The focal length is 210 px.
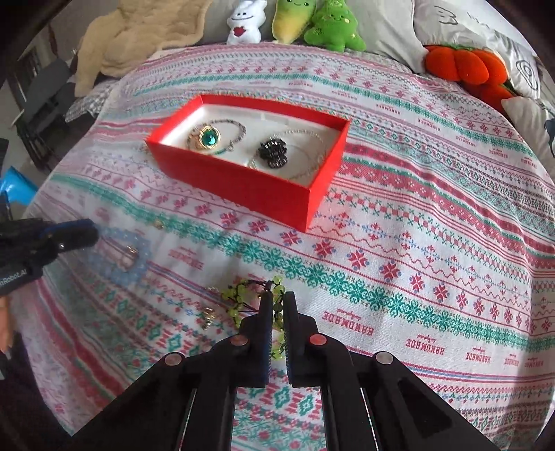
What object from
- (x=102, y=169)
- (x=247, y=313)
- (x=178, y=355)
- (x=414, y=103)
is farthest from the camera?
(x=414, y=103)

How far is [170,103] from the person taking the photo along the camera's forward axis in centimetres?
26.0

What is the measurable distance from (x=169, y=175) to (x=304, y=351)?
0.224 meters

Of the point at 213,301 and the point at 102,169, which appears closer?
the point at 213,301

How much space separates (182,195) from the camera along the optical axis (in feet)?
0.654

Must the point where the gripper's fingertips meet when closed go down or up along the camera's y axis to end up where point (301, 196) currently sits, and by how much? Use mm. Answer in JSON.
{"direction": "up", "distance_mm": 67}

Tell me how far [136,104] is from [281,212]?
1.362 ft

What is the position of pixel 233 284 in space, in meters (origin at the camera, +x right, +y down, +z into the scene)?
(-0.034, 0.031, 0.157)

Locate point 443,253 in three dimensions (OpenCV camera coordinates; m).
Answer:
(0.153, 0.009, 0.154)

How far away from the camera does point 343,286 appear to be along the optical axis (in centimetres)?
15.0

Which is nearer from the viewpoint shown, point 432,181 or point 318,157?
point 318,157

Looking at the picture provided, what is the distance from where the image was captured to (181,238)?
17.7 centimetres

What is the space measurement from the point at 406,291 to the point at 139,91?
66.7 cm

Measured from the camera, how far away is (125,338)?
131 mm

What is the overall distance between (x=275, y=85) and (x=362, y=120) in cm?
15.3

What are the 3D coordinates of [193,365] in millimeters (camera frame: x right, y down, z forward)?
(-31, 45, 65)

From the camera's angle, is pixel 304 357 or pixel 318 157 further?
pixel 318 157

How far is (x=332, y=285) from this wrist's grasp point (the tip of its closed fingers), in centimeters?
4.4

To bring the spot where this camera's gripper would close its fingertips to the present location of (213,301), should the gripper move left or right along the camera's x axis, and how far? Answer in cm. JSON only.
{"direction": "left", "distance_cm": 5.0}

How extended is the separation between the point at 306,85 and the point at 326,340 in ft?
1.123

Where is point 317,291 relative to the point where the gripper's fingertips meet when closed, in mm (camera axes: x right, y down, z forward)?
(27, -2, 20)

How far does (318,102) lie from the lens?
0.254 meters

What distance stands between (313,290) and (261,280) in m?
0.039

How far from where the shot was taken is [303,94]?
0.853 ft

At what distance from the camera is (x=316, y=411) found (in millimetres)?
110

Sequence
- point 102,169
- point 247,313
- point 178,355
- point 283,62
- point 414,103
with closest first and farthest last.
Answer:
point 178,355, point 247,313, point 102,169, point 414,103, point 283,62

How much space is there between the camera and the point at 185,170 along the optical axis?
0.183 m
